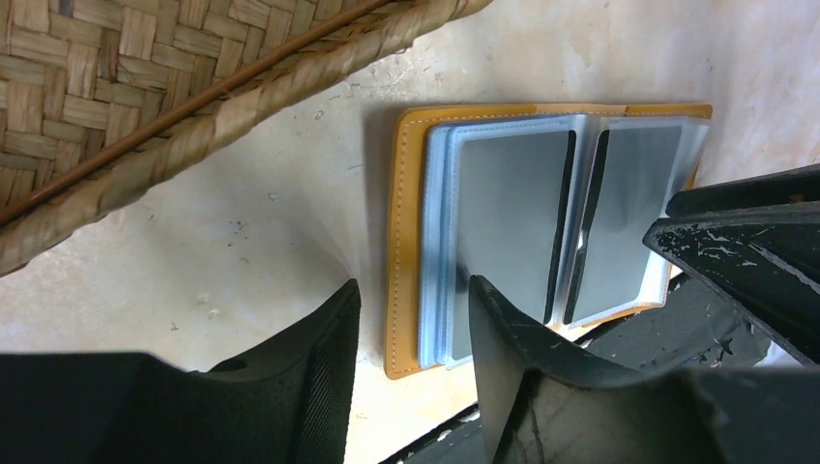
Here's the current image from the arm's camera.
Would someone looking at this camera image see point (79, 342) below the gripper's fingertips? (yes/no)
Yes.
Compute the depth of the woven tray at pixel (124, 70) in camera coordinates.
102 mm.
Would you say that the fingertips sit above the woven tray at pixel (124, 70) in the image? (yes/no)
No.
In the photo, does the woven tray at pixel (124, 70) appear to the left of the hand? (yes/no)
Yes.
